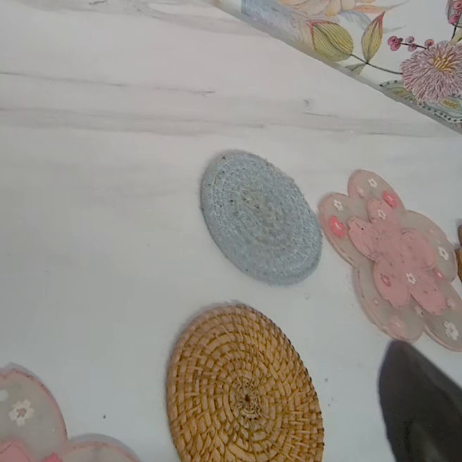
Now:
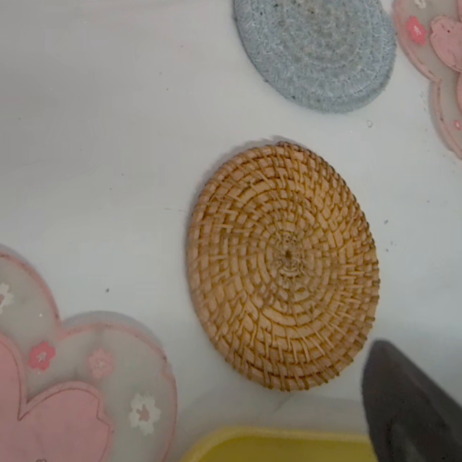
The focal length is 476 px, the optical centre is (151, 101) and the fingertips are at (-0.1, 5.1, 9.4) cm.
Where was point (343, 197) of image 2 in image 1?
[288, 353]
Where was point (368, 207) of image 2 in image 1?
[308, 364]
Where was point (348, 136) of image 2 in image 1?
[290, 304]
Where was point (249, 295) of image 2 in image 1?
[217, 430]
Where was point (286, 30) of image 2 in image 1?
[239, 219]
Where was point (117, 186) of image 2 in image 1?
[115, 330]
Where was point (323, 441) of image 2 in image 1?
out of view
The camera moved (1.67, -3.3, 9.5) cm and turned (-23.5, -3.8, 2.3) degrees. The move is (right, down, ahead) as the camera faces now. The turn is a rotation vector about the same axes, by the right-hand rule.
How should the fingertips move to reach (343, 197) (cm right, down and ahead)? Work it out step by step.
Same point in image 1: (288, 353)
Lens distortion: small, but non-square pixels can throw off triangulation
Depth ≈ 25.2 cm
Right of the camera ≈ 10.2 cm
Down from the camera ≈ 4.8 cm
From the fingertips = (right, down, depth) - fingertips = (10.2, 4.8, 25.2) - (-0.1, 5.1, 9.4) = (10.3, -0.3, 15.8) cm
Between the fingers? no
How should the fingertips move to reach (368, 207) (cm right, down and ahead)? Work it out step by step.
Same point in image 1: (308, 364)
Lens distortion: small, but non-square pixels can throw off triangulation
Depth ≈ 26.2 cm
Right of the camera ≈ 12.0 cm
Down from the camera ≈ 5.5 cm
From the fingertips = (right, down, depth) - fingertips = (12.0, 5.5, 26.2) - (-0.1, 5.1, 9.4) = (12.1, 0.4, 16.8) cm
Between the fingers? no
